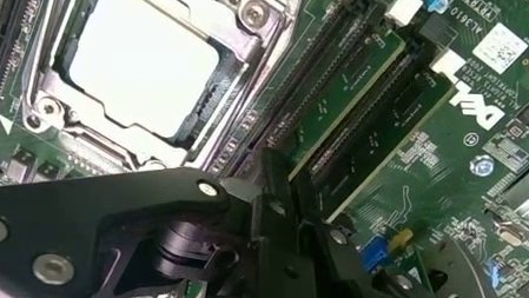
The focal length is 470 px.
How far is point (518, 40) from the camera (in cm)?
14.7
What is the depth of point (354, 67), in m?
0.15
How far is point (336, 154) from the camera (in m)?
0.17
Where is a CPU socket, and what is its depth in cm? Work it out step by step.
Position in the image: (157, 39)
Edges: (41, 10), (261, 87)
Apparent size = √((261 − 41)² + (87 − 10)²) = 233 px
True size ≈ 7.9 cm
Depth = focal length × true size ÷ apparent size = 470 × 7.9 ÷ 233 = 15.9 cm
